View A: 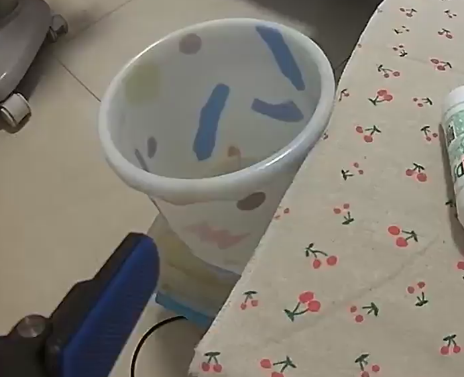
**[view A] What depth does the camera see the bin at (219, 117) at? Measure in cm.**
44.3

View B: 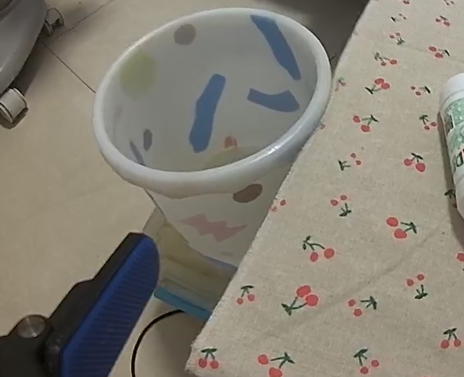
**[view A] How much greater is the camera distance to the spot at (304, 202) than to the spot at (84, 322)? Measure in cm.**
15.6

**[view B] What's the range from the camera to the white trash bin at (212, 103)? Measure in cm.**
43.1

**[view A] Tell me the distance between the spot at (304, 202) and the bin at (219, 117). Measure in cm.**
23.0

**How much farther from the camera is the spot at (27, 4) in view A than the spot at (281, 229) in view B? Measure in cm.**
61.5

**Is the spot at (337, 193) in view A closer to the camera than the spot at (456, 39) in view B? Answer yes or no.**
Yes.

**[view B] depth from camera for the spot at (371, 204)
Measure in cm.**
22.1

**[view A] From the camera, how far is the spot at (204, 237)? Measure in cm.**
33.6

